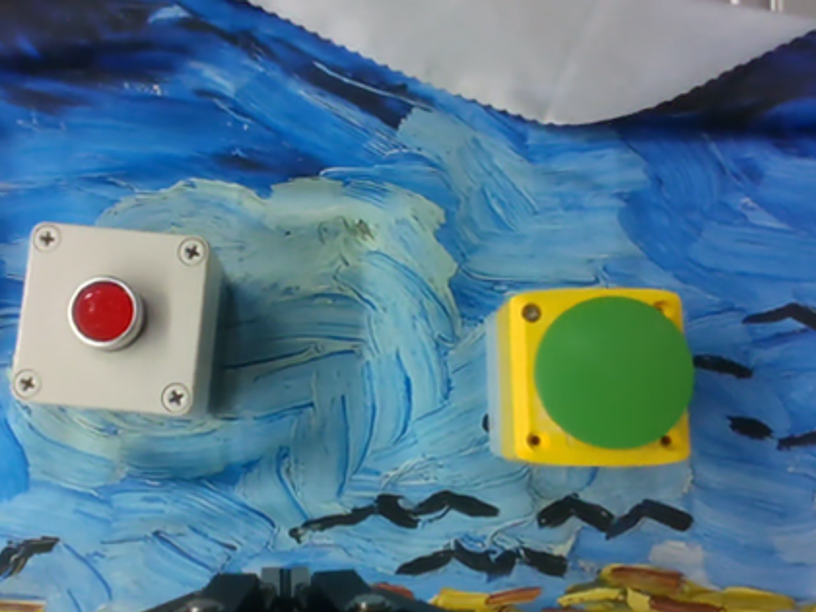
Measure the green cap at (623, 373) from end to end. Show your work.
True size ≈ 6.0 cm
Opposite edges: (535, 373), (692, 373)
Size in the image = 692 - 535 = 157 px
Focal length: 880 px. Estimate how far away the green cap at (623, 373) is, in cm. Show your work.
Depth = focal length · true size / size in the image = 880 · 6.0 / 157 = 33.6 cm
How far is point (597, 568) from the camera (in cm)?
41.3
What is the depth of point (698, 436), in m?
0.422
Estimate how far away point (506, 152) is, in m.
0.442
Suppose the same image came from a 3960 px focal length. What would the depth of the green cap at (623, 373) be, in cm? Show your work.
Depth = focal length · true size / size in the image = 3960 · 6.0 / 157 = 151.3 cm
